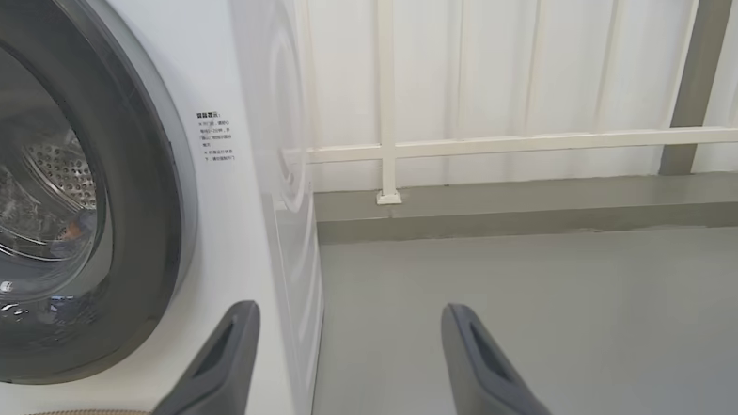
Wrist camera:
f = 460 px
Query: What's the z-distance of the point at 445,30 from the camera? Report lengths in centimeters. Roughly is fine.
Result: 119 cm
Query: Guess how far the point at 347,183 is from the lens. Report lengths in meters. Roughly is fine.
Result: 1.35 m
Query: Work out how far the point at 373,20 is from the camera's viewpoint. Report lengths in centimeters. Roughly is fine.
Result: 116 cm
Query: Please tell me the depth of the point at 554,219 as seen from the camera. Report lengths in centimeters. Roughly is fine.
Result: 128 cm
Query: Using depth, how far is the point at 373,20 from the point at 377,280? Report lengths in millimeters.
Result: 634 mm
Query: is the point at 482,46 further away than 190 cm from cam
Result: no
